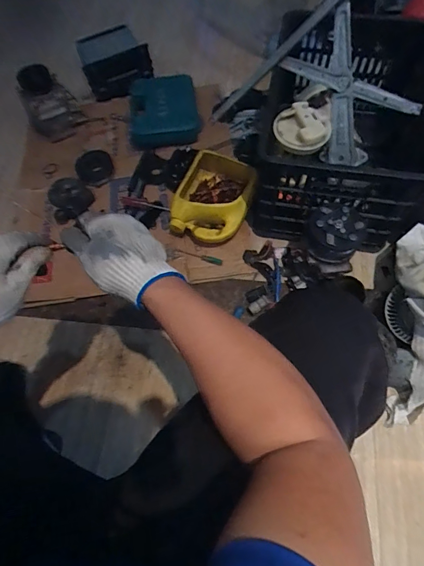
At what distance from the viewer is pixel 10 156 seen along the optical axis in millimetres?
1057

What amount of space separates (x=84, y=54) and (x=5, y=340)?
803mm

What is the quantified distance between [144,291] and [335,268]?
0.528m

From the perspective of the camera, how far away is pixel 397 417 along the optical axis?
766 mm

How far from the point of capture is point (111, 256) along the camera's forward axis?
1.234 feet

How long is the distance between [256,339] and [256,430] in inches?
3.19

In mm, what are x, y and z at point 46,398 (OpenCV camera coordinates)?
(-362, 254, 819)

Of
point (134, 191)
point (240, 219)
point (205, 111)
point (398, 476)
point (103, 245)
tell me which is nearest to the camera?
point (103, 245)

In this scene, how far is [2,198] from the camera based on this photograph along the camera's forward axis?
101.6 cm

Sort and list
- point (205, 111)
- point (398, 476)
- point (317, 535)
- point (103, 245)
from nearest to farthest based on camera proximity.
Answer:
point (317, 535), point (103, 245), point (398, 476), point (205, 111)

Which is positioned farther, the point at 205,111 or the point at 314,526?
the point at 205,111

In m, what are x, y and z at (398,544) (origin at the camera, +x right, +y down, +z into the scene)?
(0.344, 0.482, 0.689)

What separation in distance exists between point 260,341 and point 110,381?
0.566 metres

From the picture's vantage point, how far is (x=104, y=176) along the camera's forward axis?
39.77 inches

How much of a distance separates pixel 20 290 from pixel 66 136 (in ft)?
2.691

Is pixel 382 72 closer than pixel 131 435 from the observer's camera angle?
No

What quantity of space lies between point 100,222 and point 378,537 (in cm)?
75.0

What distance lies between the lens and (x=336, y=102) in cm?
83.9

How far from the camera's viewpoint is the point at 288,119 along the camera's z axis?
0.804 metres

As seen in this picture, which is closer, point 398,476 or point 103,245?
point 103,245

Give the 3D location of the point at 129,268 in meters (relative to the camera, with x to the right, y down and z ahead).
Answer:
(-0.083, -0.015, 0.379)

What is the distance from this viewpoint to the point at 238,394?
1.065ft

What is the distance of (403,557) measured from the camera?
2.227 ft
